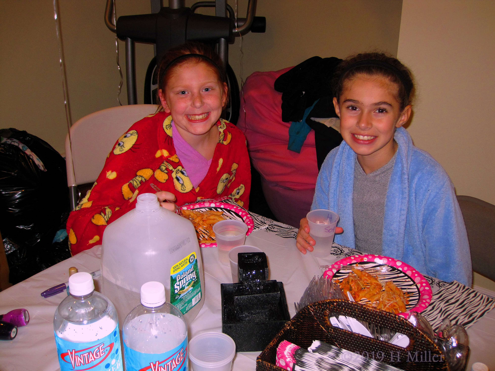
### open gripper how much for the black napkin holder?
4.2 inches

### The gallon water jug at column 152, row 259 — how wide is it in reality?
7.0 inches

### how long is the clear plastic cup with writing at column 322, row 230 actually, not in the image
4.0 inches

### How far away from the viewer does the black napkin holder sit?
30.1 inches

